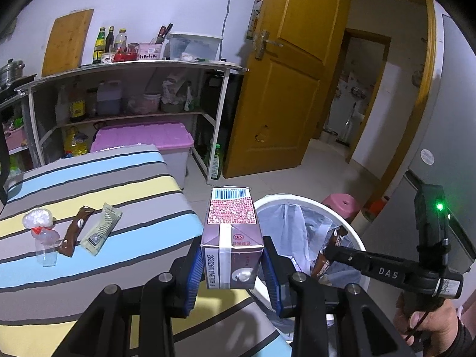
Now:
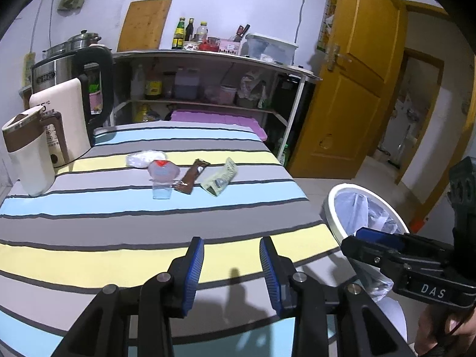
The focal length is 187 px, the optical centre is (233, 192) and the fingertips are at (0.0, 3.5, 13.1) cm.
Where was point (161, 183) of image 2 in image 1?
[49, 246]
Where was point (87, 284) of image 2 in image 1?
out of view
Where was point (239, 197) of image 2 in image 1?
[119, 252]
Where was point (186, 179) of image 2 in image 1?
[67, 237]
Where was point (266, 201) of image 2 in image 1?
[146, 254]
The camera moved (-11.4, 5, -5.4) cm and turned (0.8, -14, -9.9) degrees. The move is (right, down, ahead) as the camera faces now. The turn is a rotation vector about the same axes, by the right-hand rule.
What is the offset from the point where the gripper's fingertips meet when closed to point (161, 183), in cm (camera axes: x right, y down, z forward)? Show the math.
In image 1: (49, 246)
Lens distortion: too large to triangulate
Estimated depth ≈ 26.8 cm
Right of the camera ≈ -10.8 cm
Down from the camera ≈ -1.4 cm
From the fingertips = (right, down, depth) - fingertips = (-10.8, -1.4, 26.8) - (0.0, 3.5, 13.1) = (-10.8, -4.9, 13.7) cm
Is that point where the fingertips would close? no
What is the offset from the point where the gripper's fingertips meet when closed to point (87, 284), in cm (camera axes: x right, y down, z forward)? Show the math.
In image 1: out of view, so can't triangulate
Estimated depth ≈ 13.0 cm
Right of the camera ≈ -14.9 cm
Down from the camera ≈ 9.4 cm
From the fingertips = (right, down, depth) - fingertips = (-14.9, 9.4, 13.0) - (0.0, 3.5, 13.1) = (-14.9, 5.9, -0.1) cm
Is that point where the fingertips would close? no
